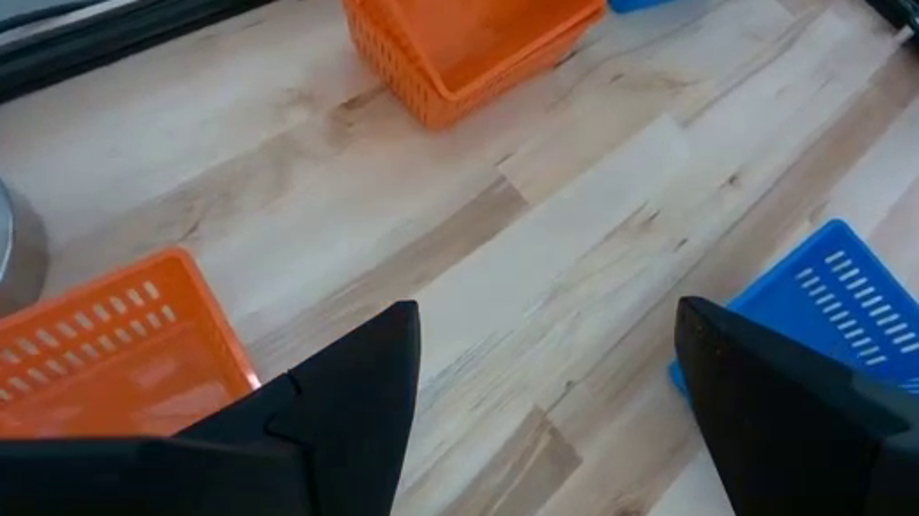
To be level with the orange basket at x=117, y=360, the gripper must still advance 14 cm.
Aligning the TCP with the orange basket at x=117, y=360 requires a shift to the left.
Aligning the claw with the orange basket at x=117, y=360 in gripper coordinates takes 20 cm to the left and 10 cm down.
